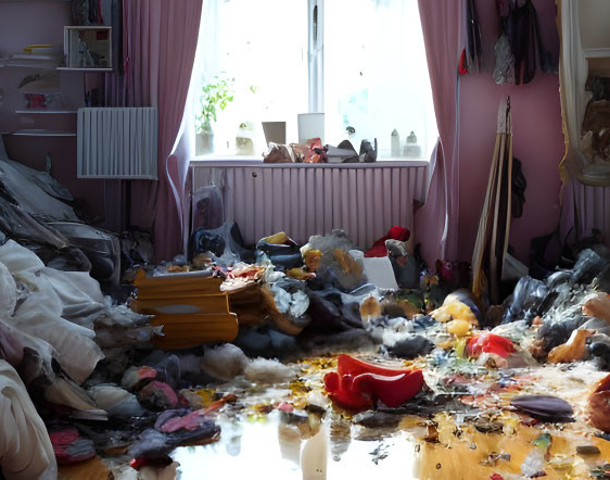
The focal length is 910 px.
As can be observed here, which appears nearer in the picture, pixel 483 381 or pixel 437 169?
pixel 483 381

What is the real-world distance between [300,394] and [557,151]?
2715 millimetres

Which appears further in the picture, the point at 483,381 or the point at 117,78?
the point at 117,78

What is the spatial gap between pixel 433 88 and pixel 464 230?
915mm

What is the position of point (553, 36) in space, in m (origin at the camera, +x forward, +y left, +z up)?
(5.54, -1.53, 1.26)

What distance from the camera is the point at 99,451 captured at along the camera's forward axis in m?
3.20

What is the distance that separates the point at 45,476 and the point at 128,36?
3.29 metres

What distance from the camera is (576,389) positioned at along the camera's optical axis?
12.9 feet

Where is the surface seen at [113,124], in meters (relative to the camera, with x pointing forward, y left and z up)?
(5.45, 1.16, 0.70)

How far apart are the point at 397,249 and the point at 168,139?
1549 mm

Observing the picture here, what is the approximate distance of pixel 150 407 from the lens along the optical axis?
3578 millimetres

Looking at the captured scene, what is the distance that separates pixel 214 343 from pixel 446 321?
53.8 inches

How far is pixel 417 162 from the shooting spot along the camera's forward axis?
5.72 meters

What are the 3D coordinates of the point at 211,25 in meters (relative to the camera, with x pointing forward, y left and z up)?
(5.72, 0.60, 1.38)

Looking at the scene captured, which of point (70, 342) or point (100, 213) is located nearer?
point (70, 342)

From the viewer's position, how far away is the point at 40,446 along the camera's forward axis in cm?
286

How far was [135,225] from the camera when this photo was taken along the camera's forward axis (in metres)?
5.64

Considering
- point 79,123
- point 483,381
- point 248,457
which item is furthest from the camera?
point 79,123

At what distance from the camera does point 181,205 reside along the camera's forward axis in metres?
5.60

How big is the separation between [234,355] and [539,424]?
132 centimetres

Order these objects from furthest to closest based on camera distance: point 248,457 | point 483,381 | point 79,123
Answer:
1. point 79,123
2. point 483,381
3. point 248,457

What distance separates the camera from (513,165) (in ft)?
18.3

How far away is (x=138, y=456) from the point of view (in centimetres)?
315
